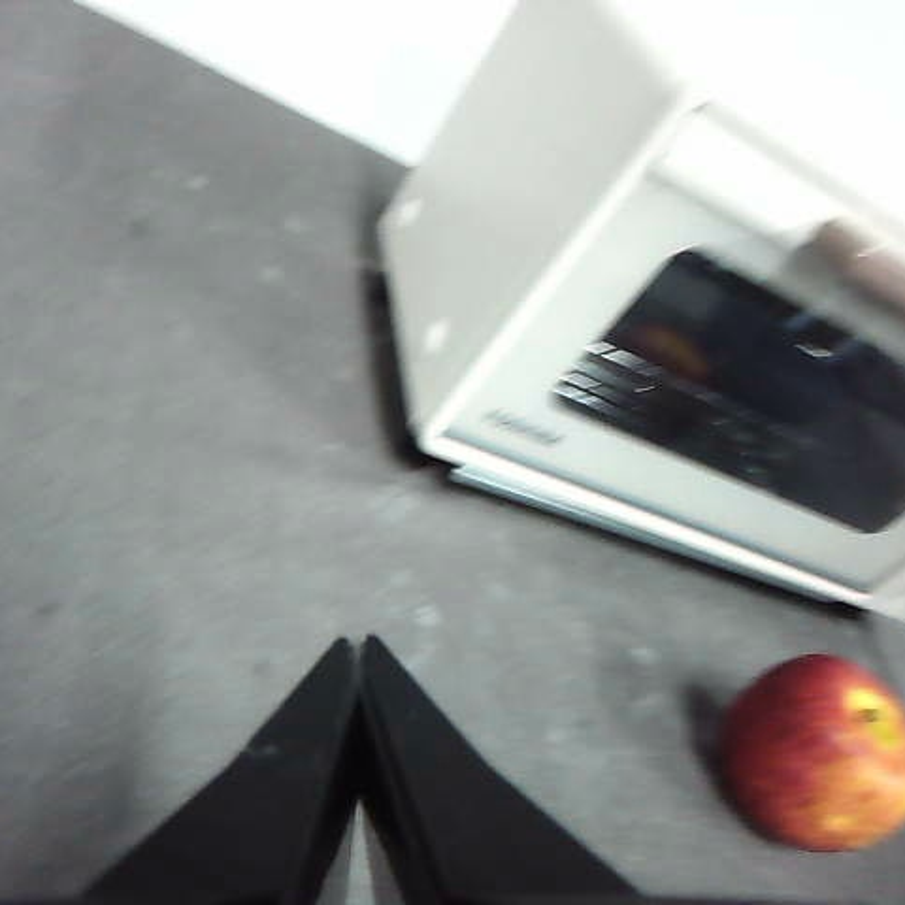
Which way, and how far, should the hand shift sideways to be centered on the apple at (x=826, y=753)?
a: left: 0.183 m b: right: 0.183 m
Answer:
b
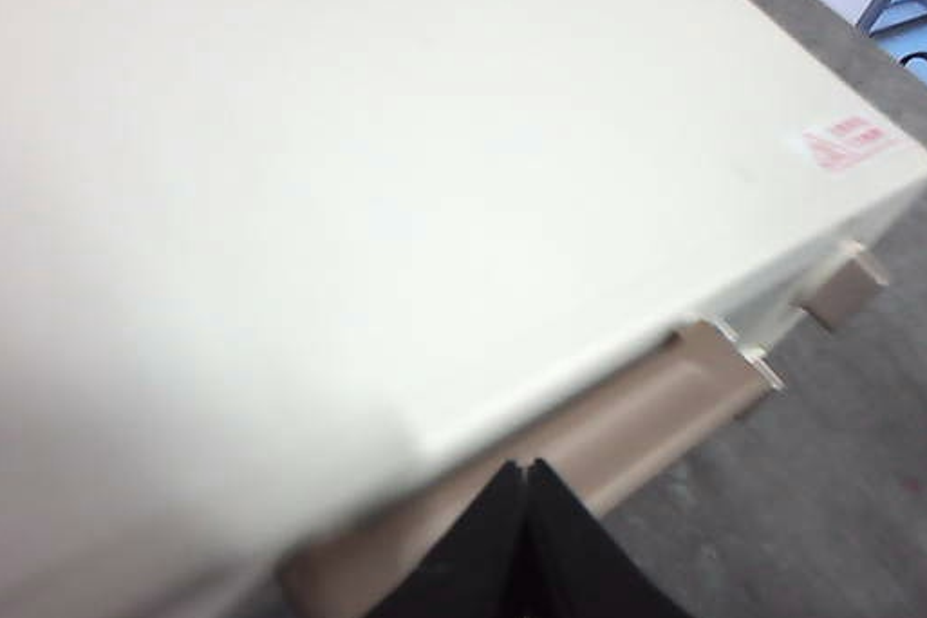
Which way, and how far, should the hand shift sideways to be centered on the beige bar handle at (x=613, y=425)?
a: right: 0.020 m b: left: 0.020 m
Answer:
a
